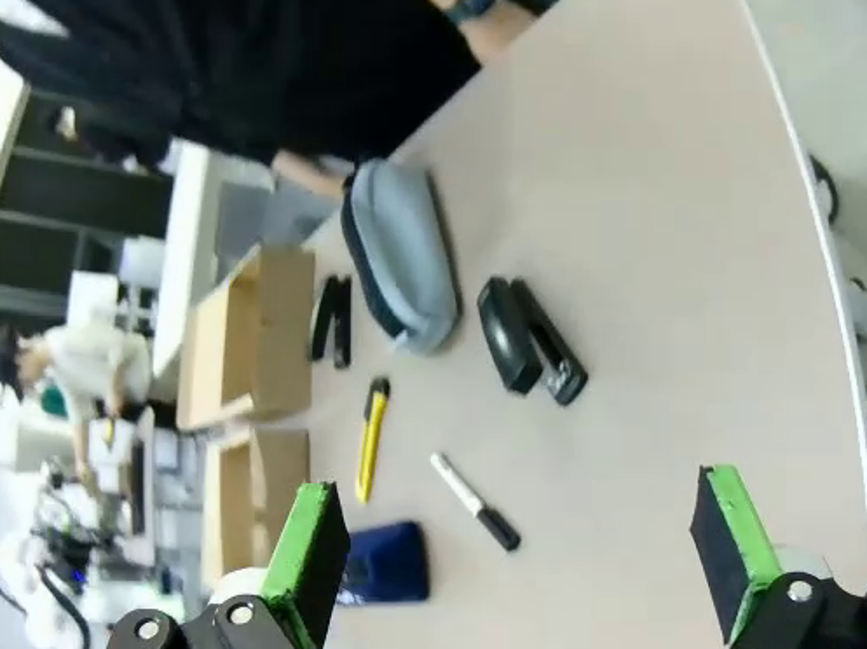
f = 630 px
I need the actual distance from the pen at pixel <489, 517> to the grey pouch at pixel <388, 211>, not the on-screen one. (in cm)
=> 30.9 cm
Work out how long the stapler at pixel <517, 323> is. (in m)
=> 0.107 m
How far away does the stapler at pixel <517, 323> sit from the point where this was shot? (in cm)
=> 45.9 cm
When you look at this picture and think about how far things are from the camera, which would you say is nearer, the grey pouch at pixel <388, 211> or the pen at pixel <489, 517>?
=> the pen
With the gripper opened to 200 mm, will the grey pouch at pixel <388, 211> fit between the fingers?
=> yes
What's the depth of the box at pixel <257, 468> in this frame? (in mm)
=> 816 mm
